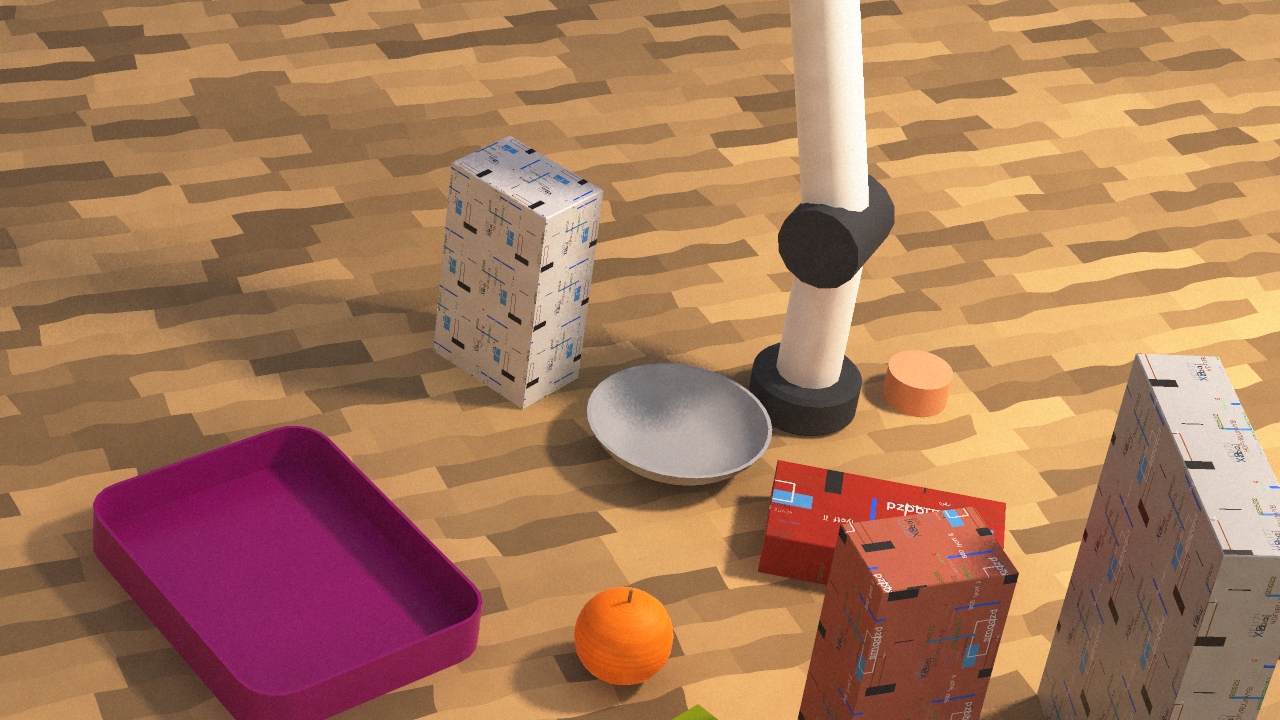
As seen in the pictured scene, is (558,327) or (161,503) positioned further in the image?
(558,327)

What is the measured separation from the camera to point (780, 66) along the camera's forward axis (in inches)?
97.91

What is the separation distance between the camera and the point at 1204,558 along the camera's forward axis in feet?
4.987

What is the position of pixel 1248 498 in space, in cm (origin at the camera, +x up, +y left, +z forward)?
(-8.1, -35.6, 153.7)

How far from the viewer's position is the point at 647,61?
246.3cm

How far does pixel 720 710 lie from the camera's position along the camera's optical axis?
1764 millimetres

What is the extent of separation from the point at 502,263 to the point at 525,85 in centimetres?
47.9

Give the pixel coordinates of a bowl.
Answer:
(679,423)

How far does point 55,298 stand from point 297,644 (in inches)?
17.12

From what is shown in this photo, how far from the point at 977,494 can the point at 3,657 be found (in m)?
0.730

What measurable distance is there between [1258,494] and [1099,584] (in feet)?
0.595

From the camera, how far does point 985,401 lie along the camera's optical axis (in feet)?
6.854

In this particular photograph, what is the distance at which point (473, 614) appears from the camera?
1758 millimetres

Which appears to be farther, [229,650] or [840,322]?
[840,322]

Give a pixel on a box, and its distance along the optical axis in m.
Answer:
(516, 270), 1.947 m

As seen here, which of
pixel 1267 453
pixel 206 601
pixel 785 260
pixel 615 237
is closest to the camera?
pixel 206 601

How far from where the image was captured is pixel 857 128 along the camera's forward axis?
6.224ft

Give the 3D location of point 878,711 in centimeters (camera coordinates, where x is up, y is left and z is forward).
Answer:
(-22.5, -15.2, 168.1)

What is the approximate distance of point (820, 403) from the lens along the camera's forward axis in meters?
2.003
